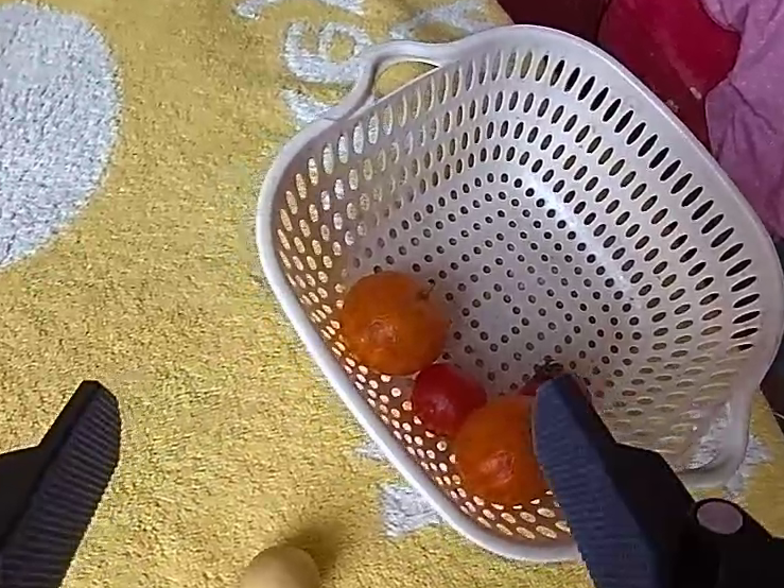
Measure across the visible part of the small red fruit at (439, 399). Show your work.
Physical size ≈ 2.4 cm
Opposite edges: (420, 421), (465, 373)
Apparent size = √((465 − 420)² + (421 − 373)²) = 66 px
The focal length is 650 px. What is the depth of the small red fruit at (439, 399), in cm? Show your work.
Distance = focal length × physical size / apparent size = 650 × 2.4 / 66 = 23.6 cm
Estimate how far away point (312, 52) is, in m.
0.326
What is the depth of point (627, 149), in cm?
25.2
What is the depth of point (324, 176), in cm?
23.0
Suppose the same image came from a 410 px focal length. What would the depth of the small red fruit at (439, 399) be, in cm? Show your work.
Distance = focal length × physical size / apparent size = 410 × 2.4 / 66 = 14.9 cm
